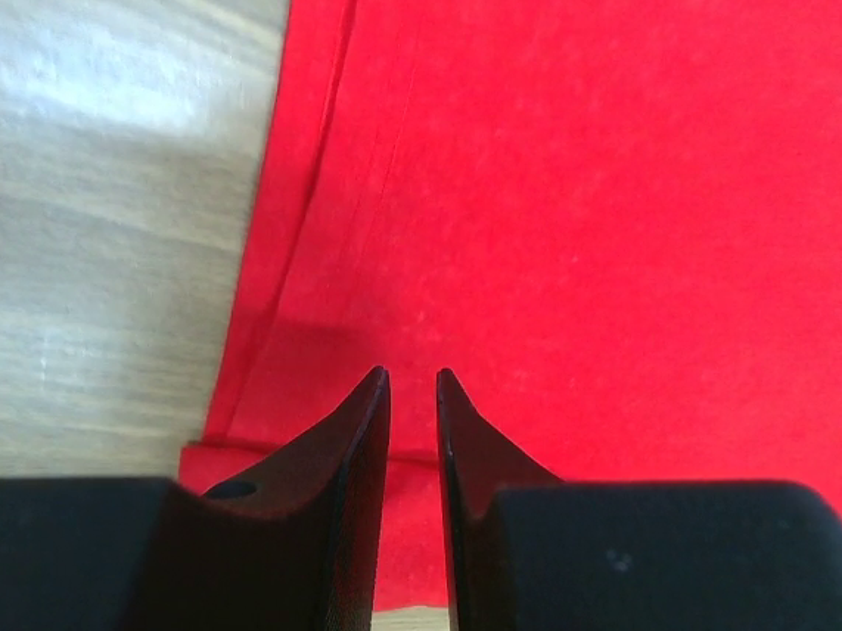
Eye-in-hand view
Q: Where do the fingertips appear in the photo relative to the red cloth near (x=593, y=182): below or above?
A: Below.
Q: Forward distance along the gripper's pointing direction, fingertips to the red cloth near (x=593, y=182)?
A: 67 mm.
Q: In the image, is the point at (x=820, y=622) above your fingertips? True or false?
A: False.
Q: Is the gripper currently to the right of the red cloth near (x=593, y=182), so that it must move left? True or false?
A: False.
